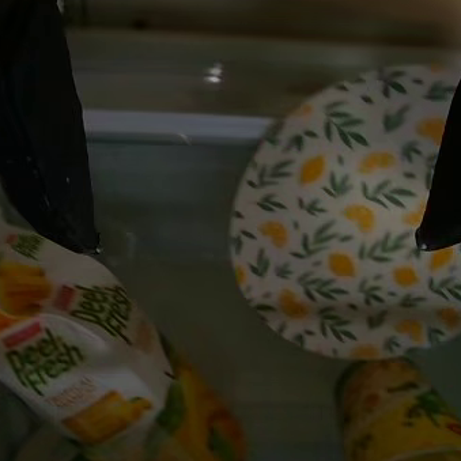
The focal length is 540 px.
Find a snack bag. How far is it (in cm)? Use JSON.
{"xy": [48, 318], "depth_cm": 18.6}
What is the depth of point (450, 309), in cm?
23.8
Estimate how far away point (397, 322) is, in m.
0.24
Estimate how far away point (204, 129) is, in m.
0.20
